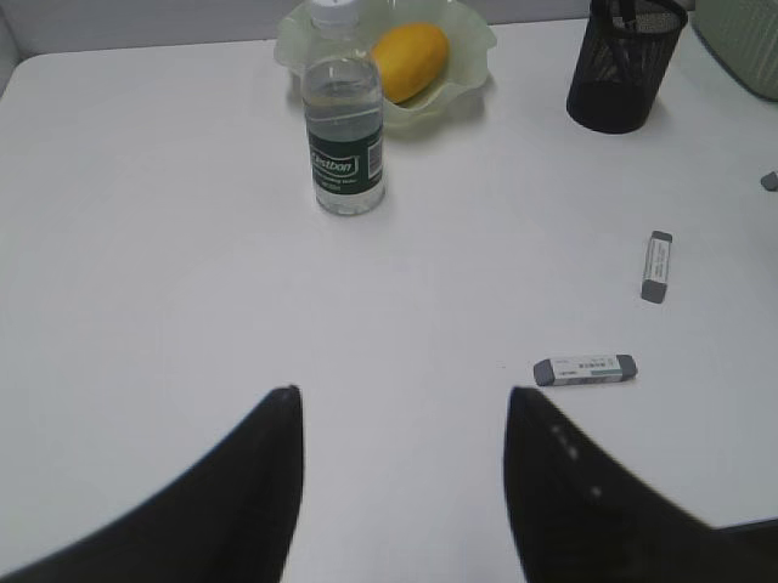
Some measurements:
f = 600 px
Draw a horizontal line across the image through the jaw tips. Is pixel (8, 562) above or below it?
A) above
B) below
B) below
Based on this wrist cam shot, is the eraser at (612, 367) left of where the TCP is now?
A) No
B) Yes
A) No
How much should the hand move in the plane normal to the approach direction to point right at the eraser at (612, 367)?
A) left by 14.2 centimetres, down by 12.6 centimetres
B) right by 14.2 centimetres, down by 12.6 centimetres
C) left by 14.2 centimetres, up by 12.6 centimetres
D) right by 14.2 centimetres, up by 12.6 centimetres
B) right by 14.2 centimetres, down by 12.6 centimetres
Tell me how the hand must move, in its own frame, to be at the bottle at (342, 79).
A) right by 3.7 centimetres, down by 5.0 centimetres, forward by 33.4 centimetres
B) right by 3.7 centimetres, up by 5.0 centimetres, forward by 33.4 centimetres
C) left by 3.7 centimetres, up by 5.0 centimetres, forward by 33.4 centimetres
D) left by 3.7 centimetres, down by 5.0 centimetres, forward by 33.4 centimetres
C) left by 3.7 centimetres, up by 5.0 centimetres, forward by 33.4 centimetres
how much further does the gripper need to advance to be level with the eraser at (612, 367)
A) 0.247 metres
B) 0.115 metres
A) 0.247 metres
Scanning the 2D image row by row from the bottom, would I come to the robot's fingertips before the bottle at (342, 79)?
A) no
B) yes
B) yes
